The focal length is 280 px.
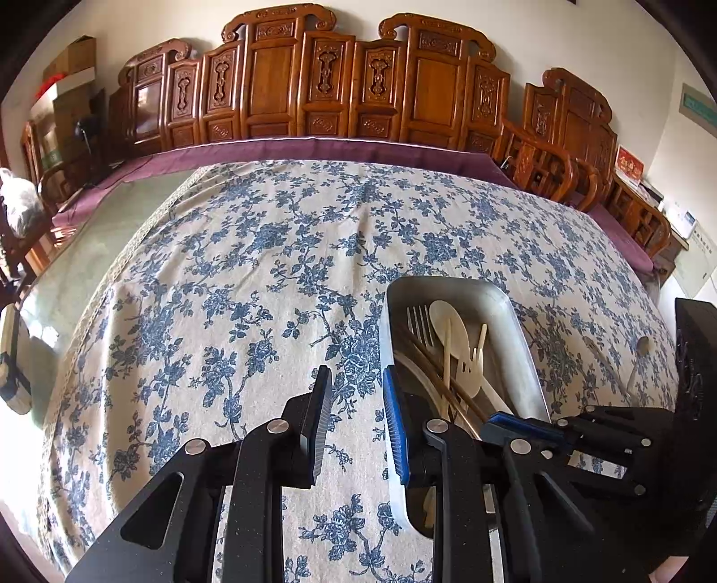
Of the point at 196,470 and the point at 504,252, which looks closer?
the point at 196,470

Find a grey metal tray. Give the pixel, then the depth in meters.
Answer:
(516, 323), 0.218 meters

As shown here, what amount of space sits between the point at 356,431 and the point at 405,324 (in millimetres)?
108

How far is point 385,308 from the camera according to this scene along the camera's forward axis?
211mm

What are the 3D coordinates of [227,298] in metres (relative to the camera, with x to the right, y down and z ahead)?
(-0.141, -0.007, 0.274)

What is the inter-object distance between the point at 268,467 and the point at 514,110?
1.494 metres

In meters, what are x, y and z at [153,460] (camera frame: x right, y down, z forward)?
(-0.174, 0.132, 0.158)

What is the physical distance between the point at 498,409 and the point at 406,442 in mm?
171

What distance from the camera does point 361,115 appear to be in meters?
0.956

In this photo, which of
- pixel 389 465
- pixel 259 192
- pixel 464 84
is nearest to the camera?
pixel 389 465

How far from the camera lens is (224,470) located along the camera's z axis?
6.6 centimetres

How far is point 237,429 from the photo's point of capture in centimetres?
19.2

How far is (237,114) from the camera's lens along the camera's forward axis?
92.4 cm

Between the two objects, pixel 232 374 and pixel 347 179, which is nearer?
pixel 232 374

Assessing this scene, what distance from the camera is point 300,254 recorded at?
12.94 inches

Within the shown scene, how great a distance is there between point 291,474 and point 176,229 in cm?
42.7

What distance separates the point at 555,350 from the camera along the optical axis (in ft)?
0.863

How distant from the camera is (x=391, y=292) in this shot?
237mm
